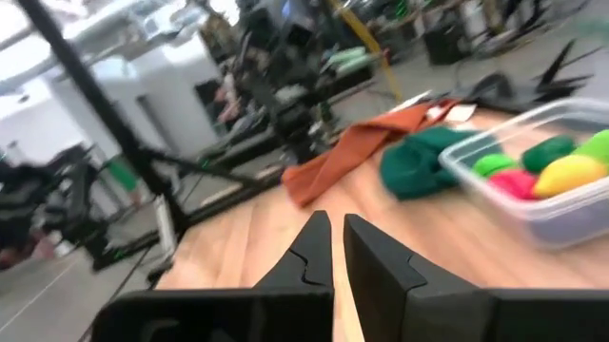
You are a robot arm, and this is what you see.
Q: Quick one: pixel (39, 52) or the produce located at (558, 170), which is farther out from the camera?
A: pixel (39, 52)
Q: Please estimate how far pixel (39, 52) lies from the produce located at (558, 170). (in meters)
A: 6.27
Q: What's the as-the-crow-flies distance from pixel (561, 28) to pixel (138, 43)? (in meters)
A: 5.99
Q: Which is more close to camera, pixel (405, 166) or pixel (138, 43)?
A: pixel (405, 166)
